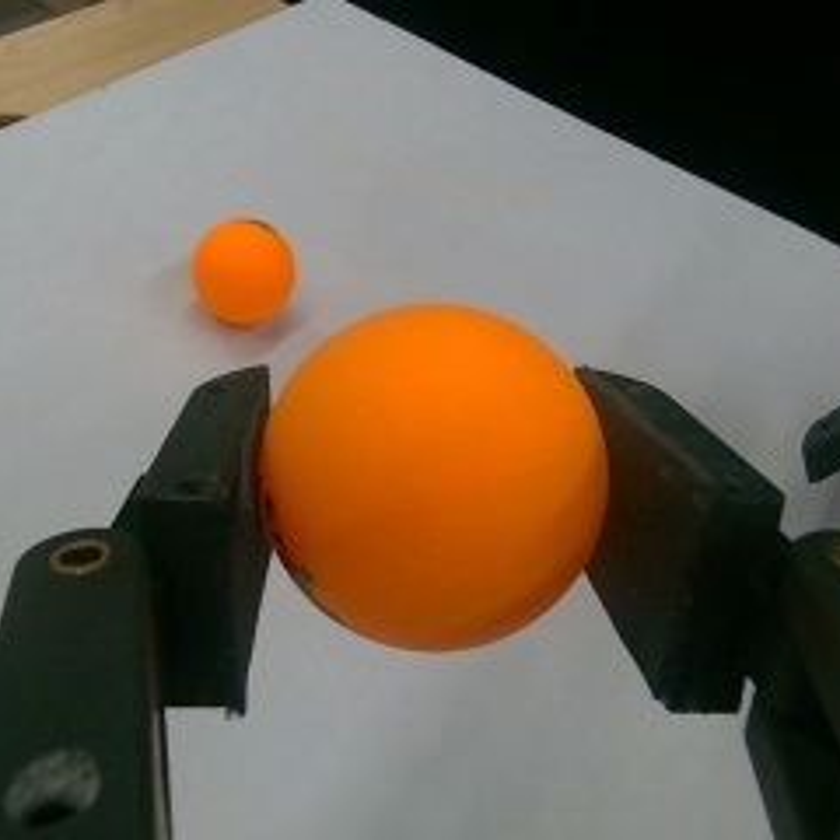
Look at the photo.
Query: For my lab report, what is the width of the orange ball located at [243, 253]?
(A) 1.9 centimeters
(B) 3.8 centimeters
(C) 1.0 centimeters
(D) 0.5 centimeters
Result: (B) 3.8 centimeters
Query: I want to know how far the orange ball located at [243, 253] is from the camera.
(A) 57.7 centimeters
(B) 28.2 centimeters
(C) 13.8 centimeters
Result: (B) 28.2 centimeters
